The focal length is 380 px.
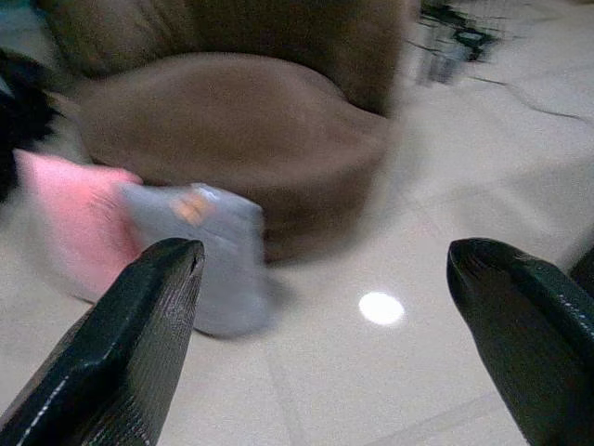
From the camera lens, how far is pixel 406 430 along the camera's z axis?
0.741 metres

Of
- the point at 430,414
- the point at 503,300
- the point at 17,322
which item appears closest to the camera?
the point at 503,300

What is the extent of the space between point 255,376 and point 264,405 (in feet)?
0.207

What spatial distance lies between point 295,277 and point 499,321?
3.000 feet

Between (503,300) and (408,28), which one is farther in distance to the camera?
(408,28)

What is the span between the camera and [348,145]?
0.816 meters

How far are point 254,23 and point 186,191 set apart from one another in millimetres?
570

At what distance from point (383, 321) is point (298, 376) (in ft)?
0.790

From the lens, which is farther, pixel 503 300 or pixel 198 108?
pixel 198 108

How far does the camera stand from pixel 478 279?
3.45 inches

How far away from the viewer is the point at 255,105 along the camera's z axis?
849mm

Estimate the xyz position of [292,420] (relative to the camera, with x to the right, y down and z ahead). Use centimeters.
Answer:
(-0.1, 40.1, 75.7)

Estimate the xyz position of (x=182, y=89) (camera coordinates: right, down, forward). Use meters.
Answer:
(-0.262, -0.306, 0.892)

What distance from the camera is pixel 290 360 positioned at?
0.839m

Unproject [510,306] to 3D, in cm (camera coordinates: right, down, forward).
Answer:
(4.4, 1.7, 7.6)

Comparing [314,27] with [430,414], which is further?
[314,27]

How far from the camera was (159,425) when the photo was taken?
0.074 meters

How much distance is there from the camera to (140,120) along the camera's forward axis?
32.77 inches

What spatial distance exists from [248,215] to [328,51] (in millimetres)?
529

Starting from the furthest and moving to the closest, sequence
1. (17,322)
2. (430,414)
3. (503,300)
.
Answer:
1. (17,322)
2. (430,414)
3. (503,300)

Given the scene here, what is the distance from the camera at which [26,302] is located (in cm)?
96.0

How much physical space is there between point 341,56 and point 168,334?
36.13 inches

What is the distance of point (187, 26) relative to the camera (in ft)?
3.345
